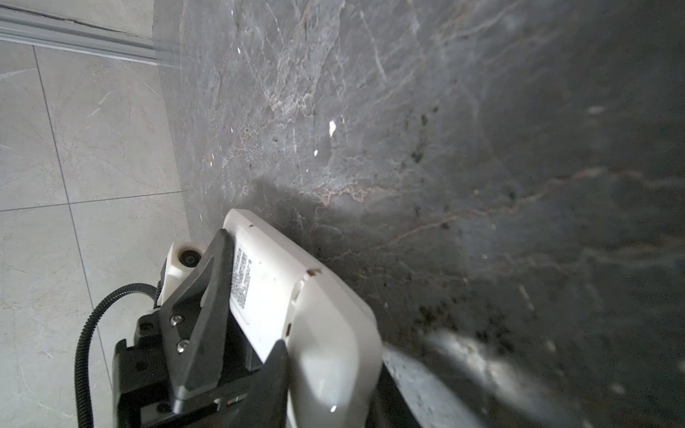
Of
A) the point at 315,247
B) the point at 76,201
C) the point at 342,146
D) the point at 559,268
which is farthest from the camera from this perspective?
the point at 76,201

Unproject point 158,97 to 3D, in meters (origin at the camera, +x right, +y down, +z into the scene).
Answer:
(-0.411, -0.244, 0.515)

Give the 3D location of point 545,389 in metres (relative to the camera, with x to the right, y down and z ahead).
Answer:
(0.052, 0.043, 0.066)

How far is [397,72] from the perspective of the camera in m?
0.082

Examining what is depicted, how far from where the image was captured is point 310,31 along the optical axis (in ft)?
0.359

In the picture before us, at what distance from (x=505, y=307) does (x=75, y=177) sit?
66.1 cm

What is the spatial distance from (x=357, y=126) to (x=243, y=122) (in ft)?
0.397

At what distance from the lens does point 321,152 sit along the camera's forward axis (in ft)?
0.388

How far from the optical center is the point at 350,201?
10.9 centimetres

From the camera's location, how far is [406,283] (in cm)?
9.3

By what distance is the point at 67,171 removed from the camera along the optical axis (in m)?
0.419

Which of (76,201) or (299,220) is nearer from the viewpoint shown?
(299,220)

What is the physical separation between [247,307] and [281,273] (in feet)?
0.121

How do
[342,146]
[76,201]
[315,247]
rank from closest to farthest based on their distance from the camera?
[342,146], [315,247], [76,201]

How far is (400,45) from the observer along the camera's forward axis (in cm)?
8.0

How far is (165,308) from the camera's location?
0.156m

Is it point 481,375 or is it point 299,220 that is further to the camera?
point 299,220

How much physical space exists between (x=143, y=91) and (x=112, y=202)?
23.2 centimetres

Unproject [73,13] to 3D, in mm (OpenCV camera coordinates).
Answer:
(-472, -331, 396)

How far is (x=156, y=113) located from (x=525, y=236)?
67.7cm

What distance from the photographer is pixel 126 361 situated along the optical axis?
5.25 inches

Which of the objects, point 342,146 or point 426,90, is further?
point 342,146
